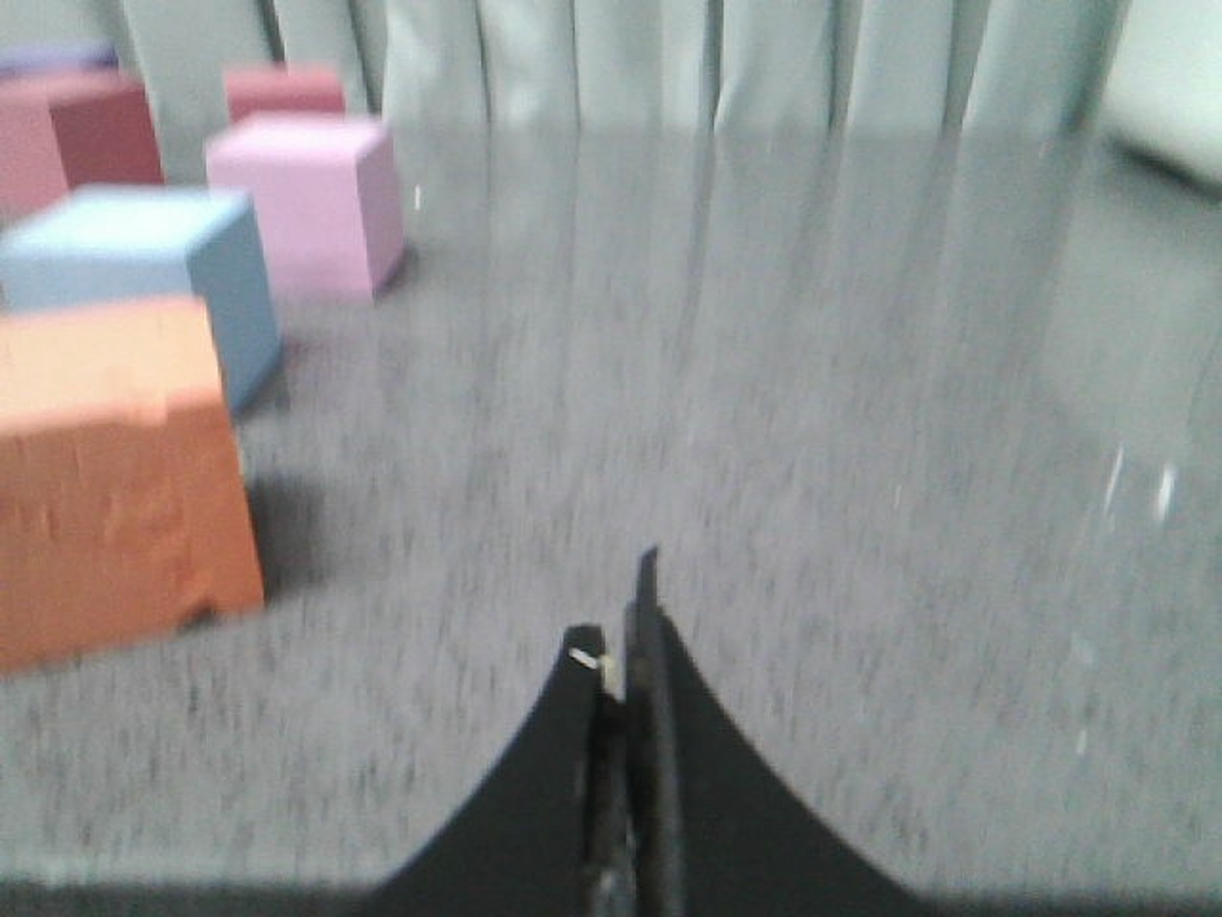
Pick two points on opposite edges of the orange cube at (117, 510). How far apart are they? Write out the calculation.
Real size ≈ 8.7 cm
Edge pixels: (94, 307), (132, 639)
Apparent size = √((132 - 94)² + (639 - 307)²) = 334 px
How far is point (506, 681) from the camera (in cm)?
21.8
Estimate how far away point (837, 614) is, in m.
0.239
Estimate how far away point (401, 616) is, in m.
0.236
